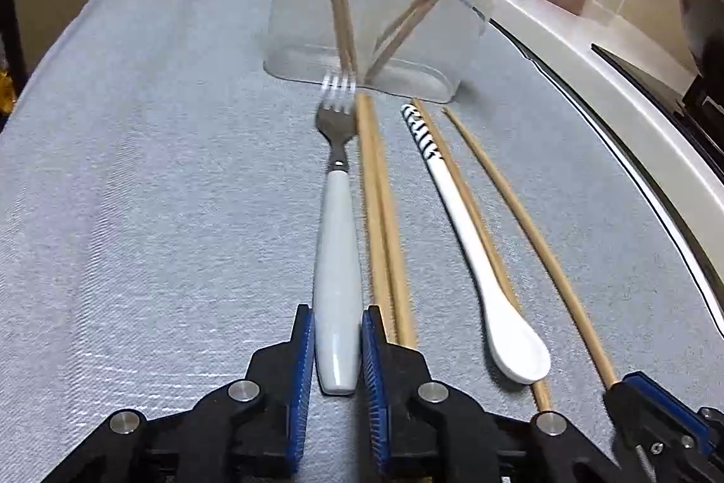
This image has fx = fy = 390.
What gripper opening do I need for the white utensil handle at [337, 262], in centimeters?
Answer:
1.7 centimeters
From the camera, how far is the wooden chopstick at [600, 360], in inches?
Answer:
5.8 inches
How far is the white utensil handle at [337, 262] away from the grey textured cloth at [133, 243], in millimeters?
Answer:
81 millimeters
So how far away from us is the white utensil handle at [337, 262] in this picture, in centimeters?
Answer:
14.6 centimeters
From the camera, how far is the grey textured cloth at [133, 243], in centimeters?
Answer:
13.7 centimeters
